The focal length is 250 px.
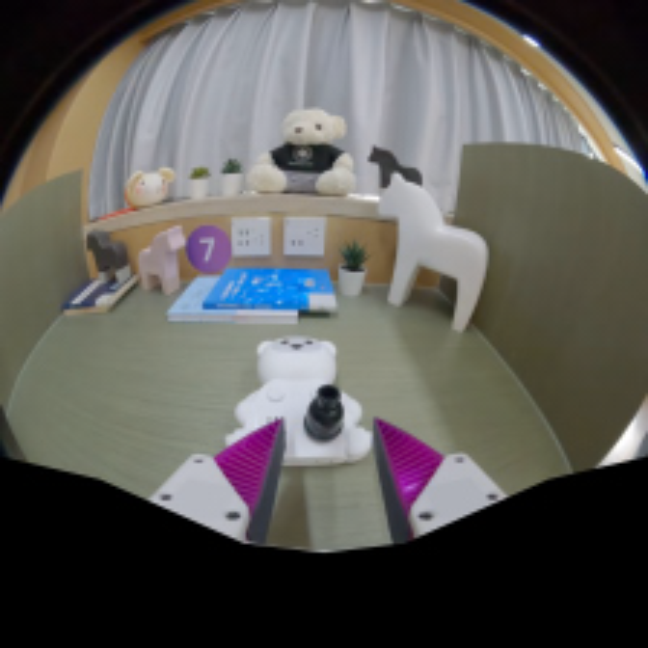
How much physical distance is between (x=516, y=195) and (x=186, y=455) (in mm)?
592

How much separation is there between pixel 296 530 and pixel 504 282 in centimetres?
46.9

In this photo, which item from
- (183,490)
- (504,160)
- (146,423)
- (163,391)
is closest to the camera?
(183,490)

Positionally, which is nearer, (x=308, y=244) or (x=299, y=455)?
(x=299, y=455)

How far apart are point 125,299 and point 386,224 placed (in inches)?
24.91

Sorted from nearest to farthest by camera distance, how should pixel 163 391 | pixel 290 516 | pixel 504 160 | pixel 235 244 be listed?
pixel 290 516
pixel 163 391
pixel 504 160
pixel 235 244

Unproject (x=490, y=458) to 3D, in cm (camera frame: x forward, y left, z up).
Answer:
(21.0, -19.0, -15.5)

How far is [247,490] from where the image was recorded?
80 mm

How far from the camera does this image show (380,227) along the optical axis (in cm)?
51.9

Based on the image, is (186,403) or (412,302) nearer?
(186,403)

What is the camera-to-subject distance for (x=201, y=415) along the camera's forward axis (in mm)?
249

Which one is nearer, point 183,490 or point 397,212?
point 183,490

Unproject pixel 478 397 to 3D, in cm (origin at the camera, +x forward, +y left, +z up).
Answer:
(29.5, -21.6, -10.4)

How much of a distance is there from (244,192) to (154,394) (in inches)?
19.68

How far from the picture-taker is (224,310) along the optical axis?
16.32 inches

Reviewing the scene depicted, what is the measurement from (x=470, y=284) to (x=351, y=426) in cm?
33.6

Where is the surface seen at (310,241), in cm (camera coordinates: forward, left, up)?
(52.6, 2.9, 17.6)

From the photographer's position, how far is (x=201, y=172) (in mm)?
540

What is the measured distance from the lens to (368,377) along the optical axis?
1.074ft

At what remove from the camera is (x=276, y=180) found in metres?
0.499

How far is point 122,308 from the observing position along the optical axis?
1.410ft

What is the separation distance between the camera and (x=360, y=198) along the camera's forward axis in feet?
1.686

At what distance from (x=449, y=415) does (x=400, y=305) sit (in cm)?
28.2
